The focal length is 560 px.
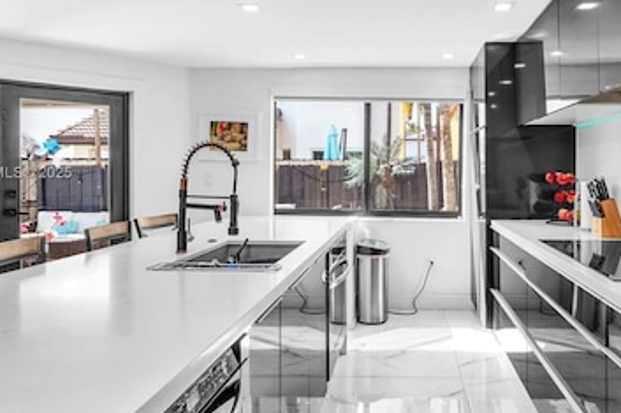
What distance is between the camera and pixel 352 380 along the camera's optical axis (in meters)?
3.62

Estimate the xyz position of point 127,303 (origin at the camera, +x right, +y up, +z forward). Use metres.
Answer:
(-0.47, -0.25, 1.63)

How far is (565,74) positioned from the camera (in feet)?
9.46

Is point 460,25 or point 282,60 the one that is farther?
point 282,60

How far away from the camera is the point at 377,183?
576 centimetres

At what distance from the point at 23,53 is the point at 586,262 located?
466 centimetres

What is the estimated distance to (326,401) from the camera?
3.31 meters

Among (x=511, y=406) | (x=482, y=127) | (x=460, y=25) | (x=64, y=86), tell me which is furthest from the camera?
(x=64, y=86)

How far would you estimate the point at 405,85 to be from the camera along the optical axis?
5461 millimetres

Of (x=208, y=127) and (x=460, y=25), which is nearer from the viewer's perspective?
(x=460, y=25)

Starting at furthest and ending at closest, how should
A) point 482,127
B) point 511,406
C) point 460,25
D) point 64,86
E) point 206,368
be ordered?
point 64,86 > point 482,127 > point 460,25 > point 511,406 > point 206,368

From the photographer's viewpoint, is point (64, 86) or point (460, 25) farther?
point (64, 86)

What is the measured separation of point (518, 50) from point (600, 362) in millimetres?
2944

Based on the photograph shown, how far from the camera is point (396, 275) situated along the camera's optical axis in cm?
554

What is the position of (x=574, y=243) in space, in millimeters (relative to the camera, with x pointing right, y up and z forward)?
(1400, -201, 2797)

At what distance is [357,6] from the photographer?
3442 mm

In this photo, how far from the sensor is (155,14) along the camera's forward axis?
392cm

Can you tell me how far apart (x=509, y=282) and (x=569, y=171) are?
1.14 m

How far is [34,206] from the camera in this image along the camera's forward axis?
537 cm

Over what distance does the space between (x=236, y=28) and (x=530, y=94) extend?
2192mm

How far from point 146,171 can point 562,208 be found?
12.8 feet

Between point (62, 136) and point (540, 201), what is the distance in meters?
4.24

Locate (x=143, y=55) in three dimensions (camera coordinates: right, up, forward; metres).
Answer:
(-1.47, 1.38, 5.35)
